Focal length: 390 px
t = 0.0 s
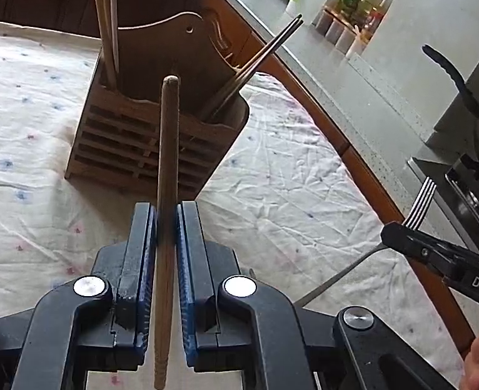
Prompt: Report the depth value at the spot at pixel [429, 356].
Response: Around 46.1 centimeters.

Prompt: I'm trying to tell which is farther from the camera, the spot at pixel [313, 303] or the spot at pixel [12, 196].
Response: The spot at pixel [313, 303].

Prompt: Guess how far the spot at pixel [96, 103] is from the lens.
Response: Around 31.1 centimeters.

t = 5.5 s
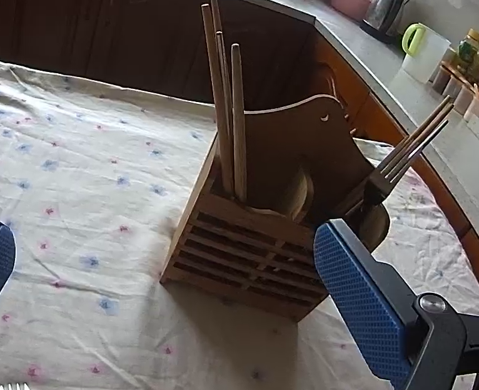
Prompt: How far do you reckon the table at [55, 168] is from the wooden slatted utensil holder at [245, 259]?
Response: Around 21.7 centimeters.

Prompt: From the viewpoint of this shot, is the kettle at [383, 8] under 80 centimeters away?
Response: No.

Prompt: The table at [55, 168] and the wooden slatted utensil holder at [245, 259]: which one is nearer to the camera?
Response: The wooden slatted utensil holder.

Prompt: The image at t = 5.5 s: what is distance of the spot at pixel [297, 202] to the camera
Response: Around 28.1 centimeters.

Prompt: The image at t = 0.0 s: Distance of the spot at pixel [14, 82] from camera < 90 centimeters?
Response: Yes.

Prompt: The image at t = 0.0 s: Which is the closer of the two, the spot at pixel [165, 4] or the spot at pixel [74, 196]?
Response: The spot at pixel [74, 196].

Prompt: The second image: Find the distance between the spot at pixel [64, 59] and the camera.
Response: Around 118.9 centimeters.

